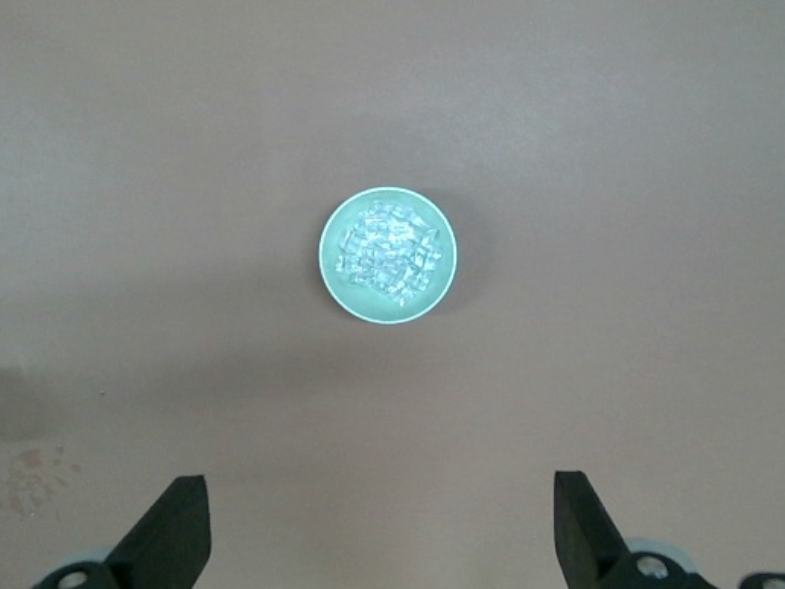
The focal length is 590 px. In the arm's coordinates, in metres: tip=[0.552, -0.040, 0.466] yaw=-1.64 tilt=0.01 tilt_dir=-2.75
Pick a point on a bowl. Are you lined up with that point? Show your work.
Bowl: at (364, 302)
Going straight down, the gripper lands at: (403, 274)
Error right in the picture ≈ -0.039 m
Error up in the picture ≈ -0.027 m
Picture right, in the arm's axes = (cos(yaw), sin(yaw)) = (cos(-1.64), sin(-1.64)) = (-0.069, -0.998)
Picture up, in the arm's axes = (-sin(yaw), cos(yaw)) = (0.998, -0.069)
Move = error right × picture right + error up × picture up = -0.039 × (-0.069, -0.998) + (-0.027) × (0.998, -0.069) = (-0.024, 0.041) m
Target = tip + move = (0.552, -0.040) + (-0.024, 0.041) = (0.528, 0.001) m
Length of the move = √((-0.024)² + 0.041²) = 0.048 m
Lined up (within 0.02 m)? 0.048 ≥ 0.02, so no
